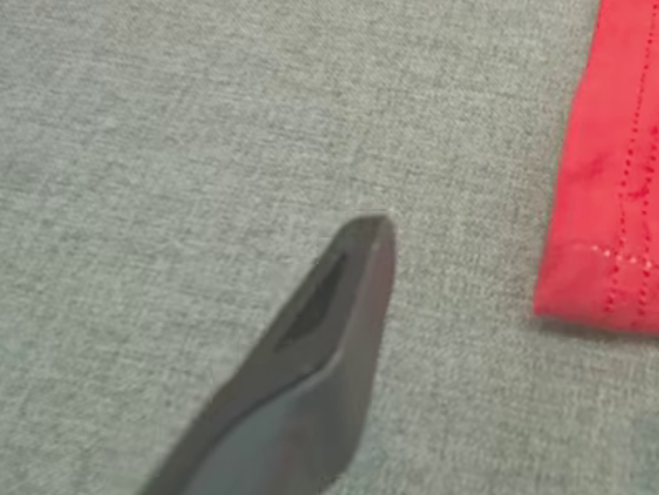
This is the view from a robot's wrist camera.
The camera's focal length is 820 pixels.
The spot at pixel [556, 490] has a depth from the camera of 4.8 inches.
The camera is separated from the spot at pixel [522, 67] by 6.6 inches.
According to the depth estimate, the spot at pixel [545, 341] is 5.3 inches from the camera.
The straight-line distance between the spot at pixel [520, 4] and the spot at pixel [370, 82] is 1.6 inches.
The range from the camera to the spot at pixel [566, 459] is 4.9 inches.
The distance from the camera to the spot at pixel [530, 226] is 5.8 inches.
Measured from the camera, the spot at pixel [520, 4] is 7.0 inches away.
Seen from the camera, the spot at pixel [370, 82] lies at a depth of 6.7 inches.
